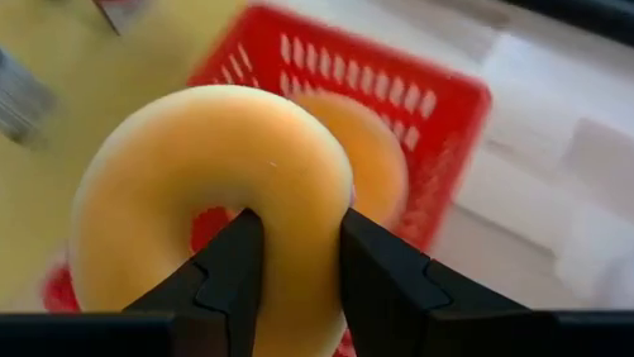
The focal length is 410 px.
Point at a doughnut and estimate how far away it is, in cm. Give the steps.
Position in the image: (367, 141)
Edges: (328, 92), (399, 214)
Span in the image = √((399 − 328)² + (214 − 92)²) = 141 px
True span ≈ 6.4 cm
Depth = focal length × true span / span in the image = 410 × 6.4 / 141 = 18.6 cm
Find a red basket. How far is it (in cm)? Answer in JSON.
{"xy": [284, 55], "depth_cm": 19.5}
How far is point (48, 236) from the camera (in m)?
0.215
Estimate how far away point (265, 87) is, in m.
0.211
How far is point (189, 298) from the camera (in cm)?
6.1
